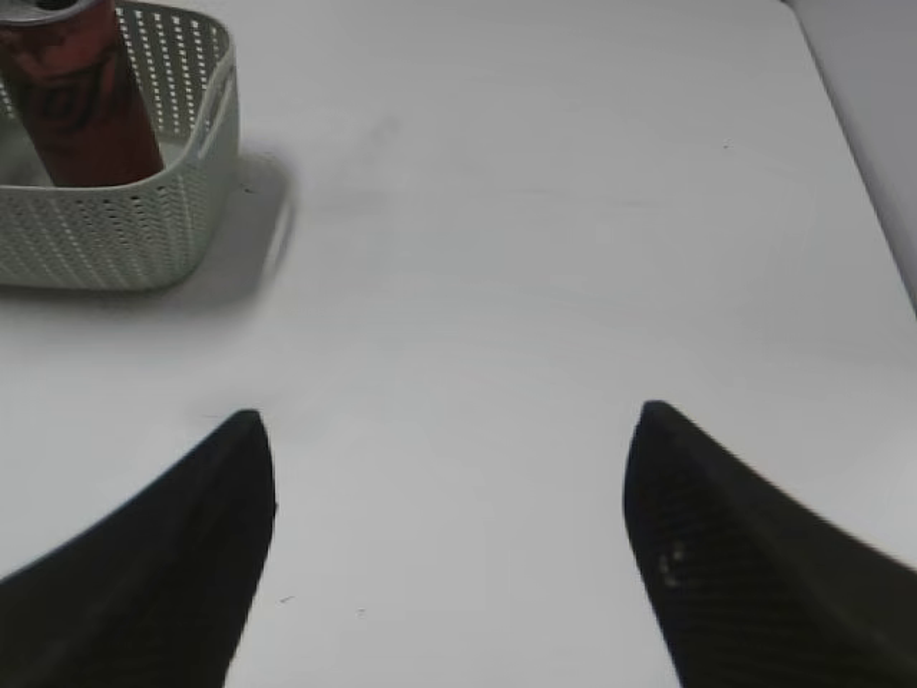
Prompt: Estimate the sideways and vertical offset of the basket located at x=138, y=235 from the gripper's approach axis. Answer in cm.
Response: 14.7 centimeters to the left, 3.1 centimeters down

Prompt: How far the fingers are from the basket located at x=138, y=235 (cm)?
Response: approx. 27.3 centimeters

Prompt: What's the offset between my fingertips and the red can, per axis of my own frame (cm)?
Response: 16.4 centimeters to the left, 4.6 centimeters up, 23.0 centimeters forward

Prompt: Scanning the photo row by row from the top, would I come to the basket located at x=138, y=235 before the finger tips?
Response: yes

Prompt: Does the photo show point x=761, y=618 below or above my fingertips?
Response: below

